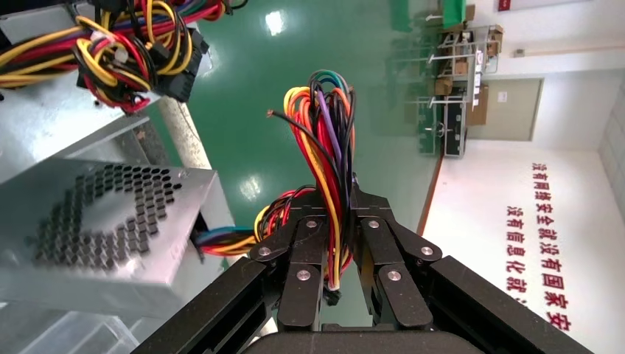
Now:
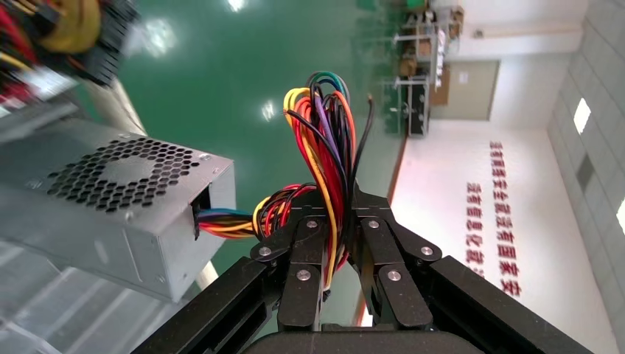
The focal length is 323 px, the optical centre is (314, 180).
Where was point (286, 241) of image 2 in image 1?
on the gripper
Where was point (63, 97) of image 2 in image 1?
[139, 111]
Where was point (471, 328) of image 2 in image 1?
on the gripper
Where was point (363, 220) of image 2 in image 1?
on the gripper
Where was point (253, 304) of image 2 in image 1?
on the gripper
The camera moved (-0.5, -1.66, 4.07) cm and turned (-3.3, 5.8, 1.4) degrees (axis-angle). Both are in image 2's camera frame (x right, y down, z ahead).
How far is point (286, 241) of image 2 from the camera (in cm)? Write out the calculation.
Same point in image 1: it moves with the camera, so can't triangulate
Depth ≈ 11.1 cm
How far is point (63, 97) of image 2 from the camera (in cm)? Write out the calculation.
Same point in image 1: (139, 111)
Lens distortion: small
Corrected for the turn = (139, 111) rotated by (3.3, -5.8, -1.4) degrees = (89, 91)
Parallax in x = 89 − 63 = 26 px
Pixels from centre = 89 − 314 = -225 px
Depth = (focal length × move right − pixels from centre × move ahead) ÷ parallax = (323 × (-0.5) − (-225) × 4.07) ÷ 26 = (-161.5 − (-915.75)) ÷ 26 = 754.25 ÷ 26 = 29.0 cm
